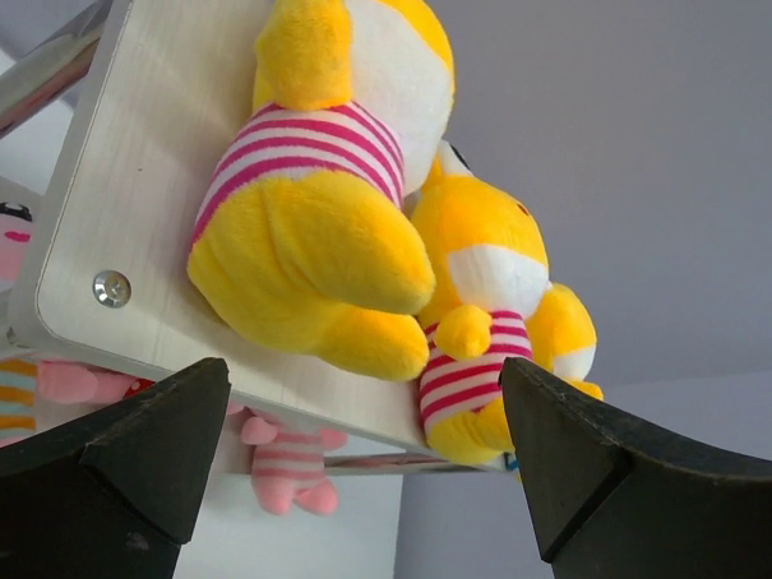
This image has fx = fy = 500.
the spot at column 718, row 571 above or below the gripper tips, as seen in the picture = Below.
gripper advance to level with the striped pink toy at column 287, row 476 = 114 millimeters.
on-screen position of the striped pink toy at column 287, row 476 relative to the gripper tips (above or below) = Below.
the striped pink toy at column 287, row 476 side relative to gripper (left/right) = Left.
